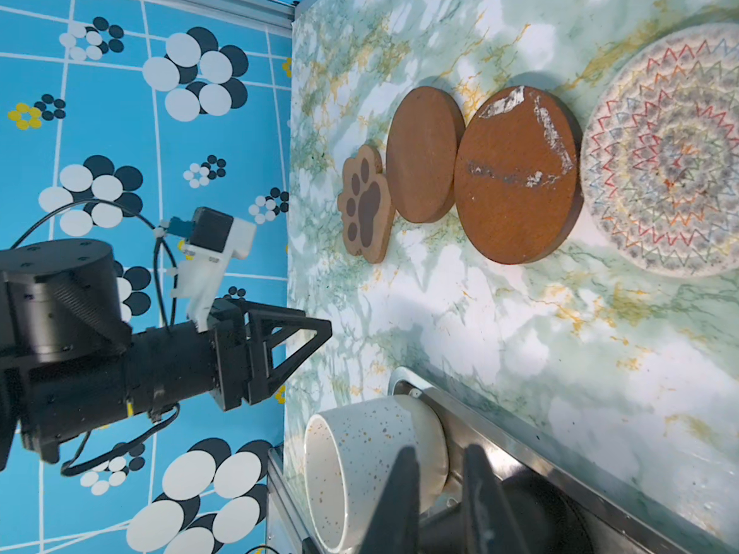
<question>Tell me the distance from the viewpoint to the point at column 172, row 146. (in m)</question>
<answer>0.703 metres</answer>
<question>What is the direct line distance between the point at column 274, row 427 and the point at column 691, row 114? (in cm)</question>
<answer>84.1 centimetres</answer>
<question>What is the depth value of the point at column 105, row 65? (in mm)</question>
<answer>645 millimetres</answer>
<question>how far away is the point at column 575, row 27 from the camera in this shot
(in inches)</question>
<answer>8.6 inches</answer>
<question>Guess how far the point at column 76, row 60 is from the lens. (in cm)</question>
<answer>63.1 centimetres</answer>
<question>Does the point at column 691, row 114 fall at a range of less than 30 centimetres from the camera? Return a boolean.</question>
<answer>True</answer>
